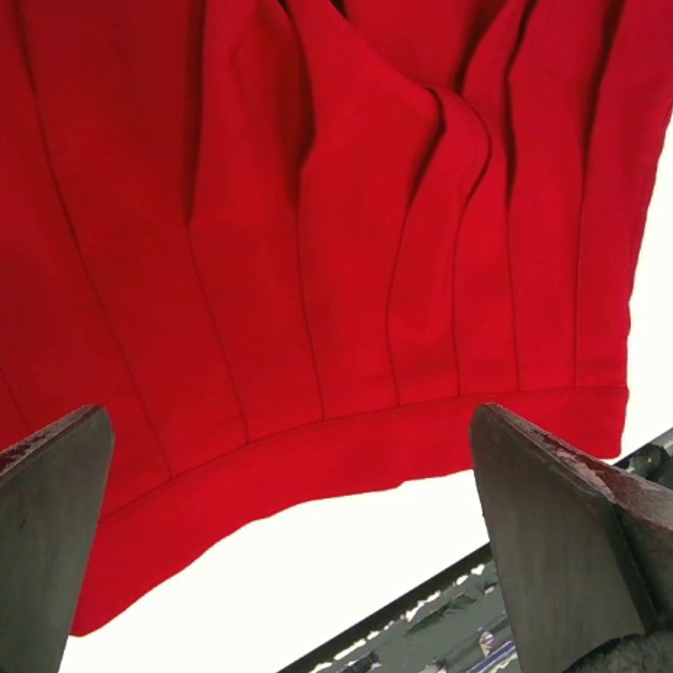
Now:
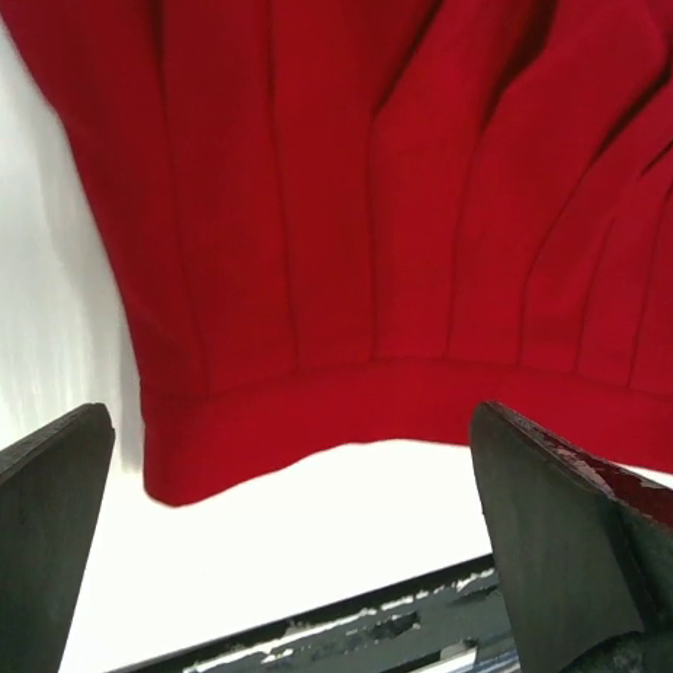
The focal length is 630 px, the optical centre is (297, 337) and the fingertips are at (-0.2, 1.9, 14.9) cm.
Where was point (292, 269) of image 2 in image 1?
[141, 388]
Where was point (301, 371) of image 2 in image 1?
[177, 475]
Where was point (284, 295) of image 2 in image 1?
[138, 414]
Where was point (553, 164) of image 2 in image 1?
[373, 220]
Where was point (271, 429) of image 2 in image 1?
[162, 535]
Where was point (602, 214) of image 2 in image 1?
[439, 247]
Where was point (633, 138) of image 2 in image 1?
[438, 178]
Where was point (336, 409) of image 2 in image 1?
[225, 497]
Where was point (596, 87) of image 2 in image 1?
[384, 147]
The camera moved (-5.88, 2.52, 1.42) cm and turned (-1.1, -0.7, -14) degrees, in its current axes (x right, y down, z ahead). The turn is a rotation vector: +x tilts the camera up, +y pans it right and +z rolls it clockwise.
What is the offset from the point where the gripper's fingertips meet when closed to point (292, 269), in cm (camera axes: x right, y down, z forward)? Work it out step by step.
In image 1: (141, 388)
Lens distortion: small
With the camera's turn undone = (141, 388) rotated by (1.1, 0.7, 14) degrees = (143, 338)
Shift in x = 143 - 292 = -149 px
Pixels from centre = 143 - 297 = -154 px
Depth = (focal length * move right - pixels from centre * move ahead) / shift = (630 * (-5.88) - (-154) * 1.42) / (-149) = (-3704.4 - (-218.68)) / (-149) = -3485.72 / (-149) = 23.4 cm
Right of the camera = (x - centre x) * depth / focal length = (292 - 297) * 23.4 / 630 = -0.2 cm
Down from the camera = (y - centre y) * depth / focal length = (269 - 337) * 23.4 / 630 = -2.5 cm
Offset = (right, down, depth) - fingertips = (-0.2, -2.5, 23.4) - (-0.2, 1.9, 14.9) = (0.0, -4.4, 8.5) cm
Between the fingers? no
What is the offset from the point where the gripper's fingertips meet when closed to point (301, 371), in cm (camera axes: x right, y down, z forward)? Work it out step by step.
In image 1: (177, 475)
Lens distortion: small
With the camera's turn undone = (177, 475) rotated by (1.1, 0.7, 14) degrees = (157, 430)
Shift in x = 157 - 301 = -144 px
Pixels from centre = 157 - 297 = -140 px
Depth = (focal length * move right - pixels from centre * move ahead) / shift = (630 * (-5.88) - (-140) * 1.42) / (-144) = (-3704.4 - (-198.8)) / (-144) = -3505.6 / (-144) = 24.3 cm
Right of the camera = (x - centre x) * depth / focal length = (301 - 297) * 24.3 / 630 = 0.2 cm
Down from the camera = (y - centre y) * depth / focal length = (371 - 337) * 24.3 / 630 = 1.3 cm
Offset = (right, down, depth) - fingertips = (0.2, 1.3, 24.3) - (-0.2, 1.9, 14.9) = (0.4, -0.6, 9.4) cm
Between the fingers? no
